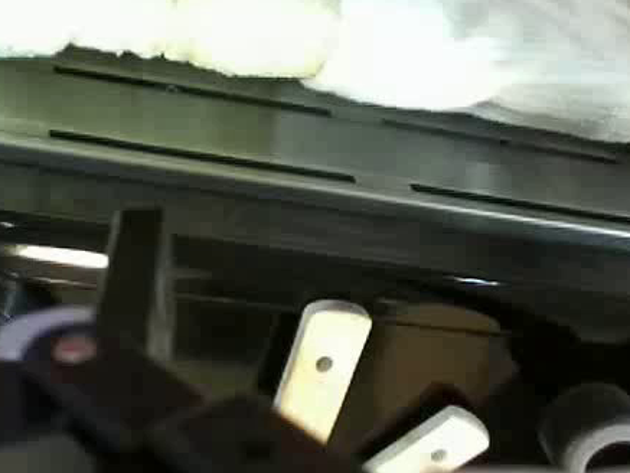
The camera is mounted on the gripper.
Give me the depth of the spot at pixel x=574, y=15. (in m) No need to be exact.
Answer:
0.51 meters
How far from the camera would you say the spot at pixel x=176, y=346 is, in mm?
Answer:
403 millimeters
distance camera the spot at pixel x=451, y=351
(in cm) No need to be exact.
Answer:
43 centimeters
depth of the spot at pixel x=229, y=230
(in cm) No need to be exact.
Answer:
39 centimeters
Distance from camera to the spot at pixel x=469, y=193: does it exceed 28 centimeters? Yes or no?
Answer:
Yes
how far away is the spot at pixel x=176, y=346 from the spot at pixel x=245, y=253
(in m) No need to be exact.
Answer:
0.05 meters
